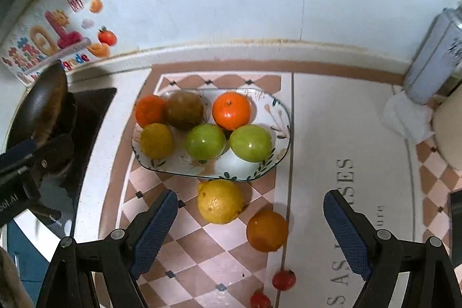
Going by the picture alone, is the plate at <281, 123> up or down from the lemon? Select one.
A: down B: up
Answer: B
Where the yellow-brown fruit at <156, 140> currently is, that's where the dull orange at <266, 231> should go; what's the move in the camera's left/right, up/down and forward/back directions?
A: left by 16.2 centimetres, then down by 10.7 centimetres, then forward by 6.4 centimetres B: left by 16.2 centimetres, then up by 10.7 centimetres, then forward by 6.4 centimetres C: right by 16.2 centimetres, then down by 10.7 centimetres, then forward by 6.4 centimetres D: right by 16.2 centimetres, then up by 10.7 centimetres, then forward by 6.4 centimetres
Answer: B
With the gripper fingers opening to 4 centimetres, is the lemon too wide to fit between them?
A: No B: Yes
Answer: B
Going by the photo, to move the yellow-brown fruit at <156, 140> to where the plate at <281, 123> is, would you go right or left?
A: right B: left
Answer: A
